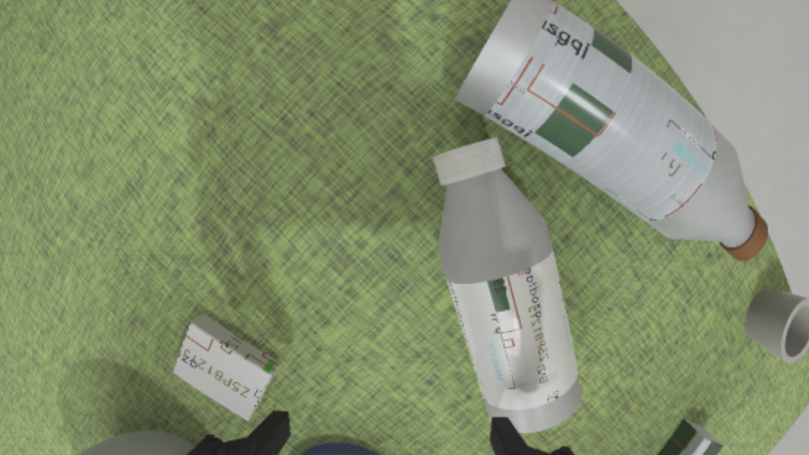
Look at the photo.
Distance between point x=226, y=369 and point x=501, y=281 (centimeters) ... 15 cm
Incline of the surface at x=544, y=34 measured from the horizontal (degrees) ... 3°
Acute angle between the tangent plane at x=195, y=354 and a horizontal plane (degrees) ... 0°
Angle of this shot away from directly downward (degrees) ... 7°
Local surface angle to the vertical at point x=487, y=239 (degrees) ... 62°
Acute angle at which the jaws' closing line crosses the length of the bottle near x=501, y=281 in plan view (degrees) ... 71°
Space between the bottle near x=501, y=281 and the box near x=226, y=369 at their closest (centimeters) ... 10 cm
